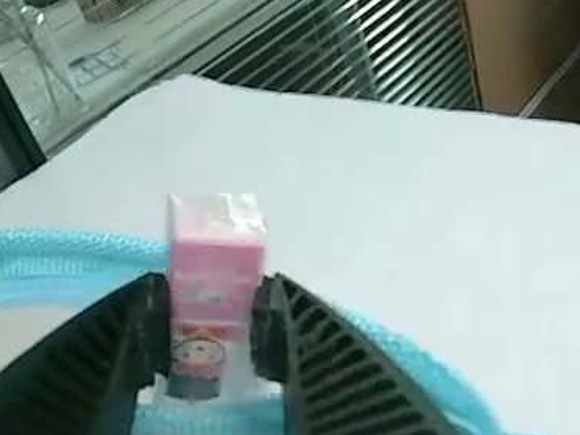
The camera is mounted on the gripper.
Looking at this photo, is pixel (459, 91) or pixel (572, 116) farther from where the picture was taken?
pixel (572, 116)
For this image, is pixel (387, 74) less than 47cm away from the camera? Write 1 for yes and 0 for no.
0
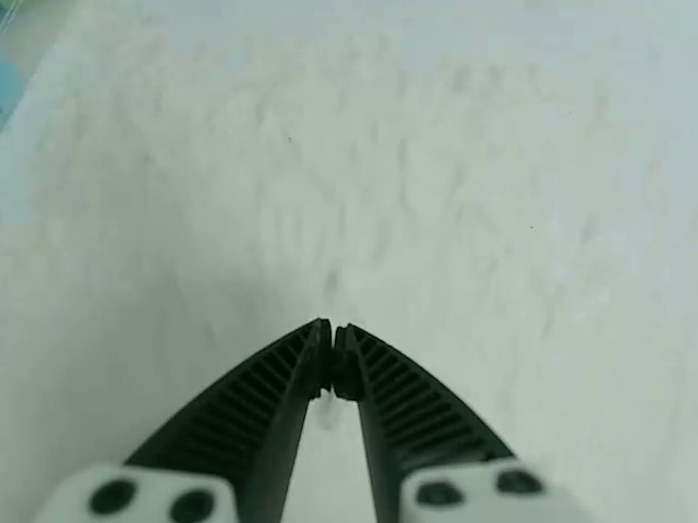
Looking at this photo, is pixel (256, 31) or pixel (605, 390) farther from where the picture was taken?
pixel (256, 31)
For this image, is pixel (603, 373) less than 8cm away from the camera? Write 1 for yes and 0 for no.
0
